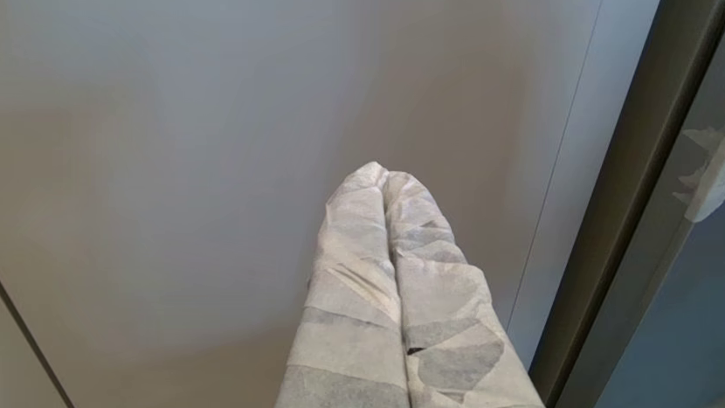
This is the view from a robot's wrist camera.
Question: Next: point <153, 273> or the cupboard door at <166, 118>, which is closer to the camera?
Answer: the cupboard door at <166, 118>

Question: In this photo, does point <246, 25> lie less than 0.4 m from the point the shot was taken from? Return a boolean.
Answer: true

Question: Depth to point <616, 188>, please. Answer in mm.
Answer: 625 mm

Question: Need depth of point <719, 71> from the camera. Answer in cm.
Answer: 49.4 cm

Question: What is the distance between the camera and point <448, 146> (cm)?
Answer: 46.6 cm

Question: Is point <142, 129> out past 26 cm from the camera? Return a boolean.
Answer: true

